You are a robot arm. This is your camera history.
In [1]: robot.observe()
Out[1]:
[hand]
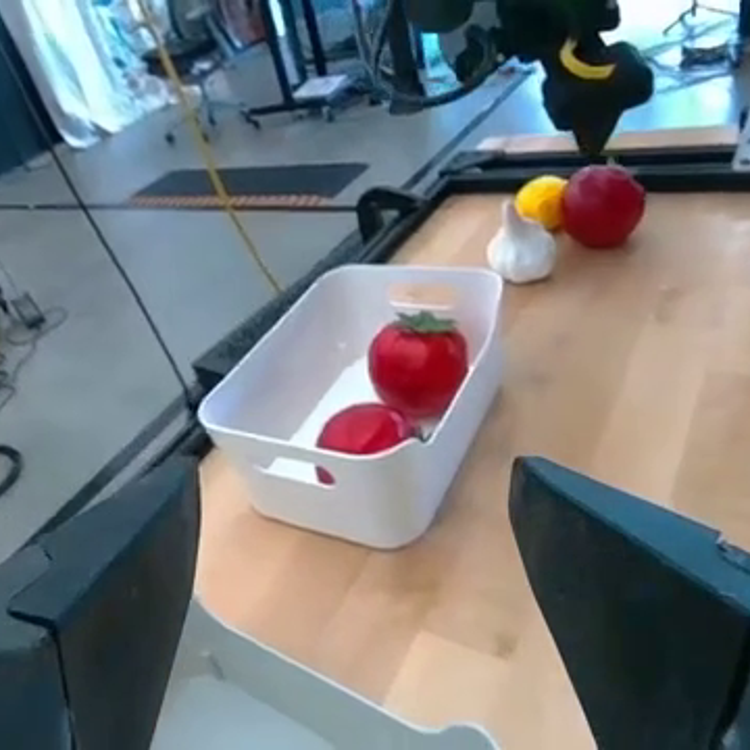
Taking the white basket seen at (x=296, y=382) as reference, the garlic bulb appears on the right side in the photo.
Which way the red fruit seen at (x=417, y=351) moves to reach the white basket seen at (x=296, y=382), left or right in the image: left.
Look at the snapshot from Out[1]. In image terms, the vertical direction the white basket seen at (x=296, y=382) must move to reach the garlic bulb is up.
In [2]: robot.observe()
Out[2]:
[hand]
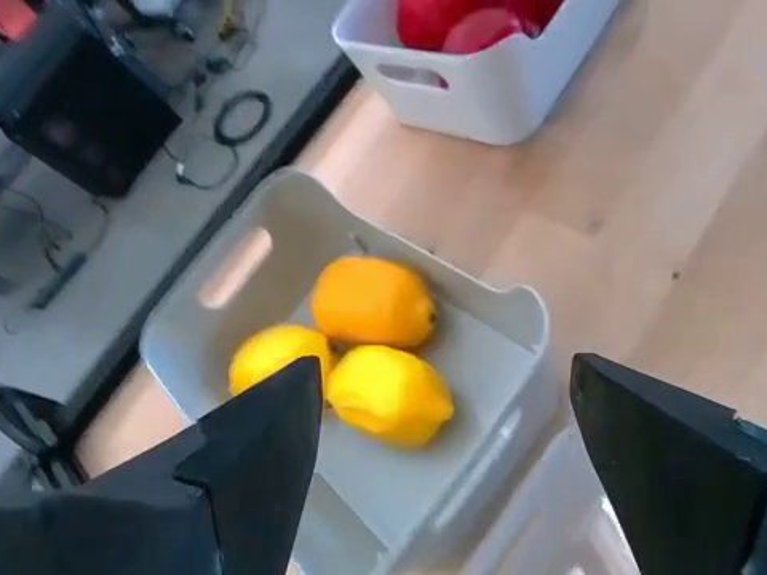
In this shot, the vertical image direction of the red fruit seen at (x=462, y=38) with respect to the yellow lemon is up.
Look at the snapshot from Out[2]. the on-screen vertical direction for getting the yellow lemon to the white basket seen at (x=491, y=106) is up
